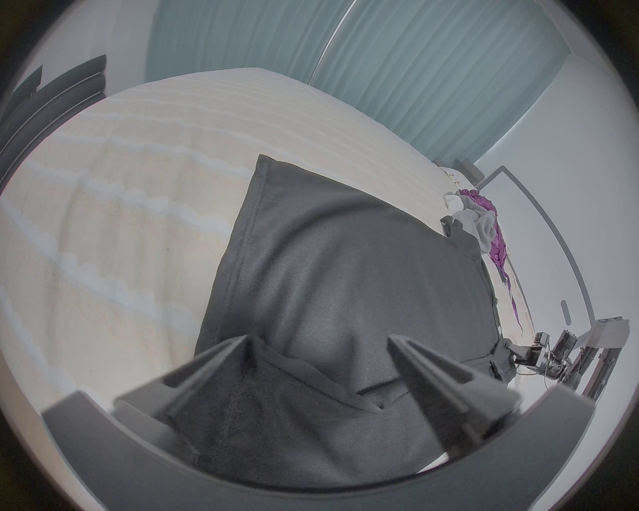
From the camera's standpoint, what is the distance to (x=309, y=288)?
131mm

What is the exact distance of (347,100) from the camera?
104.8cm

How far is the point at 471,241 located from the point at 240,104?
0.662m

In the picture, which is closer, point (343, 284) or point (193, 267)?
point (193, 267)

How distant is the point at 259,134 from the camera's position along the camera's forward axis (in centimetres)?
22.2

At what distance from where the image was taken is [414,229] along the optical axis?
0.265 m

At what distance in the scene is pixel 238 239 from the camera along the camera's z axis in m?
0.127

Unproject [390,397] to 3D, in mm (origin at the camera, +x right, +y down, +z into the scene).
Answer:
(58, 114, 109)

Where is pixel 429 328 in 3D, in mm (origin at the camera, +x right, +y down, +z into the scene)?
(127, 83, 167)

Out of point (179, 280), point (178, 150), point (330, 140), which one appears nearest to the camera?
point (179, 280)

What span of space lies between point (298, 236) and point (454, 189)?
45.98 inches

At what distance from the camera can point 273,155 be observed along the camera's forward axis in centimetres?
20.7

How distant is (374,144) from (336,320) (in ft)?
1.808

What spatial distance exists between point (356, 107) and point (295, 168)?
141.8cm

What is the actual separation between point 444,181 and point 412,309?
1027 millimetres

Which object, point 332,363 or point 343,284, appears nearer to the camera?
point 332,363

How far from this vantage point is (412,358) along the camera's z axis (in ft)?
0.235

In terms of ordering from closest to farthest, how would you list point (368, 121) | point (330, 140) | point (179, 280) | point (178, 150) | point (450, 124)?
point (179, 280), point (178, 150), point (330, 140), point (368, 121), point (450, 124)

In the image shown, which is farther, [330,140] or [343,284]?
[330,140]

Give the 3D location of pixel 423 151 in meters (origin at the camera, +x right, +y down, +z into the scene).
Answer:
(0.973, -0.967, 1.294)

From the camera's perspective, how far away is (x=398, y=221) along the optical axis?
0.251 m

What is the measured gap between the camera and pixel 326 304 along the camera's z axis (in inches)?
5.12

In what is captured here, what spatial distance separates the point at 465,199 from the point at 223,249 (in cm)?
76.6
